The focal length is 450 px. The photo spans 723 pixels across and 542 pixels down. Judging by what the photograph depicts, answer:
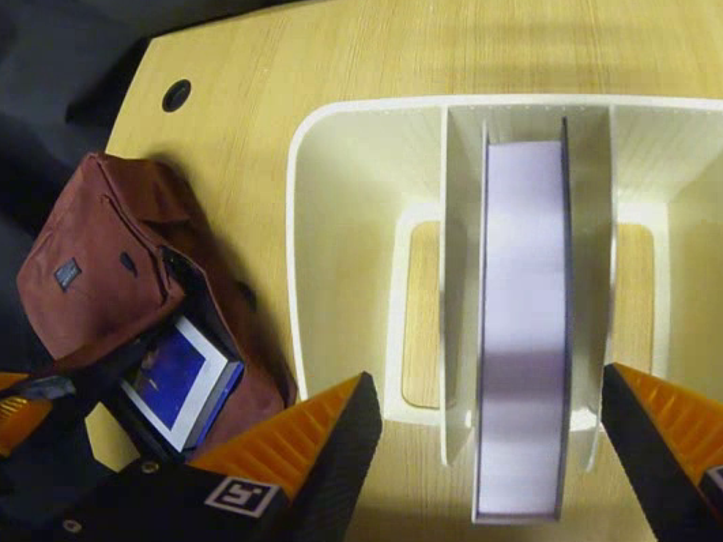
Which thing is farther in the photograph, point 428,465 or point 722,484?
point 428,465

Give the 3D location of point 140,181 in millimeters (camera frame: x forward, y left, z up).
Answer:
(410, 236, 91)

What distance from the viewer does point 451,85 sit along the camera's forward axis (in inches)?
15.13

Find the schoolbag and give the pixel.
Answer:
(93,267)

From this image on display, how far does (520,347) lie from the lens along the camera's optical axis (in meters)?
0.124

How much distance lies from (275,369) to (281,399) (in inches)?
1.38

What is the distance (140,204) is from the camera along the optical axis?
0.392 metres

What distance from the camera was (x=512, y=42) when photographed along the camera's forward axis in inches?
14.33

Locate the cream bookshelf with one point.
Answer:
(358, 247)

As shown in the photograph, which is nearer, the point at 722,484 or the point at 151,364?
the point at 722,484

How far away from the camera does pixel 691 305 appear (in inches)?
9.86

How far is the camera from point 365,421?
0.143 metres

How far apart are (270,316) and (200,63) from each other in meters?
0.406

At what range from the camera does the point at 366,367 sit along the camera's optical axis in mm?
343

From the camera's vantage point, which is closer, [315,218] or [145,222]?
[315,218]

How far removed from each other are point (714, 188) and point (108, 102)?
31.58 inches

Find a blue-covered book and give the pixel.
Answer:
(172, 376)

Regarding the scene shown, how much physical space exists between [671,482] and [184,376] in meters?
0.426

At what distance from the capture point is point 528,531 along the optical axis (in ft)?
1.042

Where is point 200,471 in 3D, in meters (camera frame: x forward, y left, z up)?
(0.089, 0.041, -0.055)
